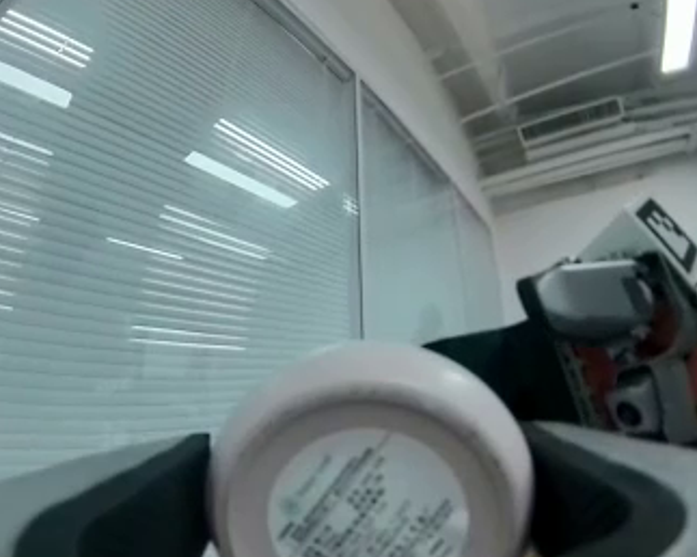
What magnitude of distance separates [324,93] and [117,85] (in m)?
0.781

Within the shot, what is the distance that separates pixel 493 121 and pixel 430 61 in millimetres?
933

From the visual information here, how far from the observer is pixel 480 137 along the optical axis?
120.92 inches

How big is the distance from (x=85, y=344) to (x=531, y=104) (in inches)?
143.97

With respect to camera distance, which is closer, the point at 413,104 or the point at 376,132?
the point at 376,132

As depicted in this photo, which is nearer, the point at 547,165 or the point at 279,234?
the point at 279,234

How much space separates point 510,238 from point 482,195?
0.589 meters

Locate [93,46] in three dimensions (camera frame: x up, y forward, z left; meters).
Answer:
(0.473, 0.477, 0.521)

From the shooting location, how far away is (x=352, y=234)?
110.6 cm

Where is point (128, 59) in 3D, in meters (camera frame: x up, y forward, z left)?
(0.471, 0.542, 0.475)

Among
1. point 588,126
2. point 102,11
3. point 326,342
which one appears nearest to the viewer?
point 102,11

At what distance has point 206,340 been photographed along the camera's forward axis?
62.3 cm

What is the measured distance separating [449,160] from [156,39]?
2.063 m

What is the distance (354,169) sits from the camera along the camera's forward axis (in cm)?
119.2

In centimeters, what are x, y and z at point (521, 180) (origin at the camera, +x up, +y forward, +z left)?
(96.9, 290.7, -170.0)

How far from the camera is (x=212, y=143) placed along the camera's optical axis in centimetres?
70.8

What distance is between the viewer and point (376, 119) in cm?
144.1

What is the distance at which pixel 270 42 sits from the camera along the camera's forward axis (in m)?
0.933

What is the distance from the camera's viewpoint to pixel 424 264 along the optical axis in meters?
1.568

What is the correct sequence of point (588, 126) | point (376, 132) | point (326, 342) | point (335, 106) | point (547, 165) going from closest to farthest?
point (326, 342), point (335, 106), point (376, 132), point (588, 126), point (547, 165)

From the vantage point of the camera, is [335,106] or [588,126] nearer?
[335,106]

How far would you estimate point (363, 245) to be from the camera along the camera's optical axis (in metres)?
1.140

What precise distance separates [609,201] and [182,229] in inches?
145.20
